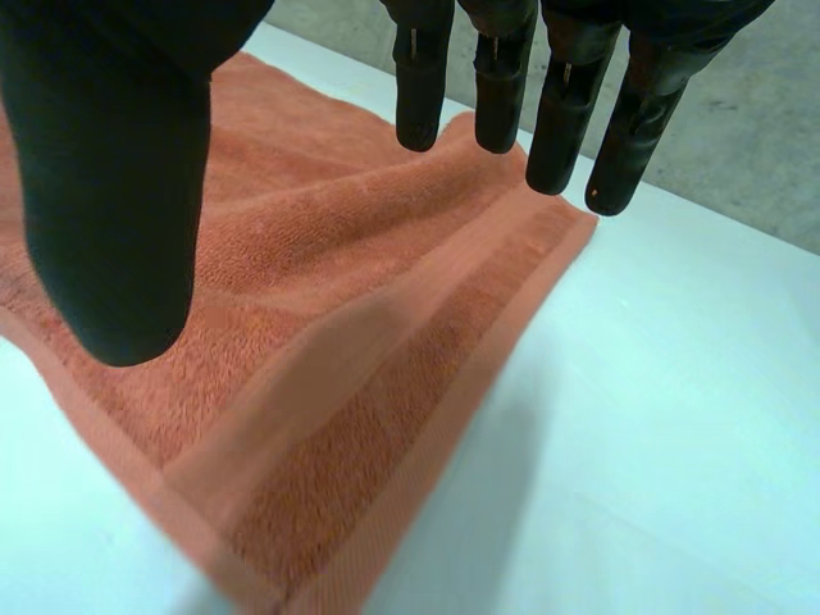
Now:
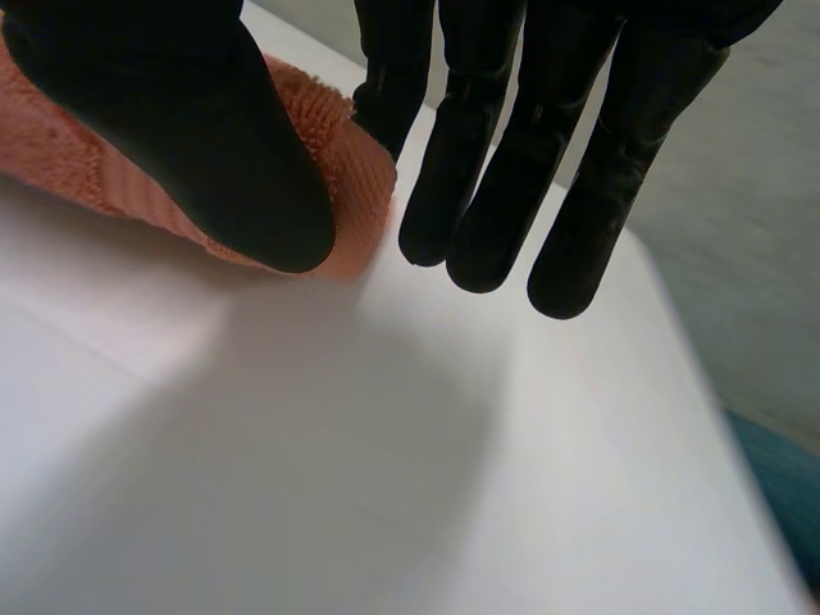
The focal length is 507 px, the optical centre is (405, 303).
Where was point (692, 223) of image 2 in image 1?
out of view
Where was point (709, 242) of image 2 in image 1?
out of view
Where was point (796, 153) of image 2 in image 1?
out of view
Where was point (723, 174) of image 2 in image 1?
out of view
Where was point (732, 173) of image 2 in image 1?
out of view
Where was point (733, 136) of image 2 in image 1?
out of view
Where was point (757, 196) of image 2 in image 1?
out of view
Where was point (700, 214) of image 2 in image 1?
out of view
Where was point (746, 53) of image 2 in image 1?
out of view
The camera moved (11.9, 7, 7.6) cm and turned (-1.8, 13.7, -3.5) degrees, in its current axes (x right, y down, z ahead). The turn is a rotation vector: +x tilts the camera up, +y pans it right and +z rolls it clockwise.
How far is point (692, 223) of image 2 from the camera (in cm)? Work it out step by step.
Same point in image 1: out of view, so can't triangulate
Depth ~ 59.7 cm
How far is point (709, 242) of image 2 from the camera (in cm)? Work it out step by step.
Same point in image 1: out of view, so can't triangulate
Depth ~ 60.4 cm
